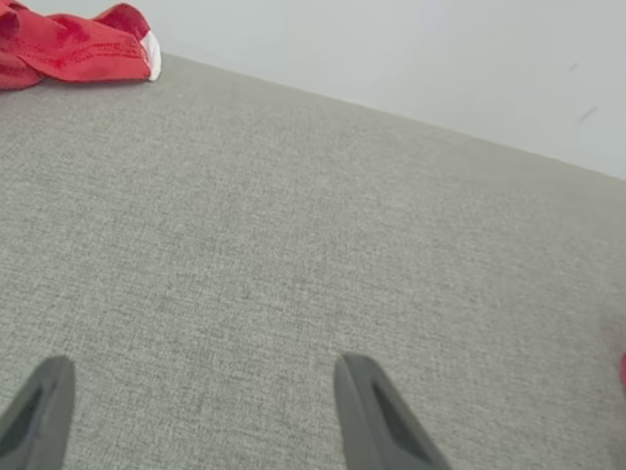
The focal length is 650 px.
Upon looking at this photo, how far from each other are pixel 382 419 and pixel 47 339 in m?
0.14

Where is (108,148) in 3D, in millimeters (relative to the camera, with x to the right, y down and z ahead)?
(-92, -40, 294)

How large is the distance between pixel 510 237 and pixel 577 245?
0.126 feet

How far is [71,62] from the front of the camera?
13.42 inches

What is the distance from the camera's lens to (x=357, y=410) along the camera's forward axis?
9.3cm

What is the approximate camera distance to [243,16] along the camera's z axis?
0.61 metres

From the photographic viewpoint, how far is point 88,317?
0.20 m

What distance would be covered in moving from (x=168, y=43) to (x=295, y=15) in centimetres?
11.6

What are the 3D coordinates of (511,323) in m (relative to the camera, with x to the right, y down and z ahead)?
(0.076, 0.035, 0.264)

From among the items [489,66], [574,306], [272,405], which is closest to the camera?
[272,405]

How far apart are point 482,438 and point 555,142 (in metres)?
0.51

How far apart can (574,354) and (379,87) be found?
42.4 cm

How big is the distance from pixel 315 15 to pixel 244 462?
506mm

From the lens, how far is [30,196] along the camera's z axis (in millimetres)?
245

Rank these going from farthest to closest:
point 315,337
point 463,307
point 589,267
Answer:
point 589,267 > point 463,307 > point 315,337

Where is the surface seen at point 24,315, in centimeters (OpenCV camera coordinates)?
(-9.2, 2.5, 19.5)

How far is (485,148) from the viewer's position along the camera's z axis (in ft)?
1.46

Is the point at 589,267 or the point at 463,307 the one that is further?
the point at 589,267

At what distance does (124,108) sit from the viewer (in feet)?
1.11

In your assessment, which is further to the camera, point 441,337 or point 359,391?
point 441,337

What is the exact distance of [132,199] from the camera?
0.859 feet

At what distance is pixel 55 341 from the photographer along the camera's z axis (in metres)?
0.19

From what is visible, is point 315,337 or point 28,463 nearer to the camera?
point 28,463
